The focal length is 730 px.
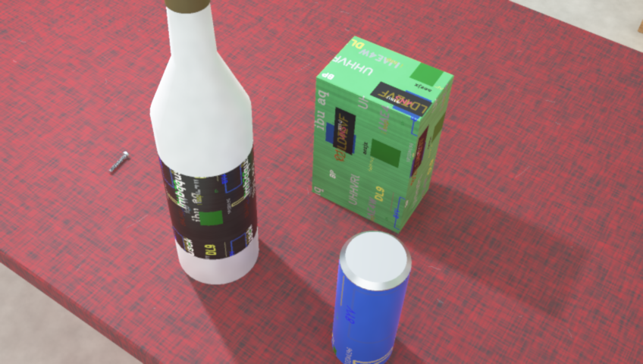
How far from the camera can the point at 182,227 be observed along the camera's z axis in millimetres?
617

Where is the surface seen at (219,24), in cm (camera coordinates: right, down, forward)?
(-12.8, -19.8, 92.0)

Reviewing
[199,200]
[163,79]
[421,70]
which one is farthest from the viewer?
[421,70]

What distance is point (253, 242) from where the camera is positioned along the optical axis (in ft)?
2.17

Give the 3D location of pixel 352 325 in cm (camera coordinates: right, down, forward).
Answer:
(2.4, 11.1, 56.6)

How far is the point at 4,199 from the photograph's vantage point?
72.7 cm

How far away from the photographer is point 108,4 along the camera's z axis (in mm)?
940

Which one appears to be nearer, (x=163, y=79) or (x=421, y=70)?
(x=163, y=79)

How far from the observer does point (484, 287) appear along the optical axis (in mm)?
679

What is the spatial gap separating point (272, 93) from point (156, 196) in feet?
0.62

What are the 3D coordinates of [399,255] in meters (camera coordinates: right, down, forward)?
(0.057, 0.054, 0.536)

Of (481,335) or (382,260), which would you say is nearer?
(382,260)

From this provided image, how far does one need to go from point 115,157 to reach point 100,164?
18mm

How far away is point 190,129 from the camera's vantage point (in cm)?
52.5

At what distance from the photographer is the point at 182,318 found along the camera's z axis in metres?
0.65

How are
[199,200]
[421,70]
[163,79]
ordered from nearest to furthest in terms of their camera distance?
[163,79] < [199,200] < [421,70]

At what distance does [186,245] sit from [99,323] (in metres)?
0.11

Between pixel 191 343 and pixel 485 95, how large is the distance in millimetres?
444

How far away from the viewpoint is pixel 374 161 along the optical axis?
0.66 meters

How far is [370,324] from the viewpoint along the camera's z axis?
55.7 cm

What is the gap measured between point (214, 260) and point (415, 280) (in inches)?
7.36

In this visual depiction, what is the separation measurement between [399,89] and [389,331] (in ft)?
0.66
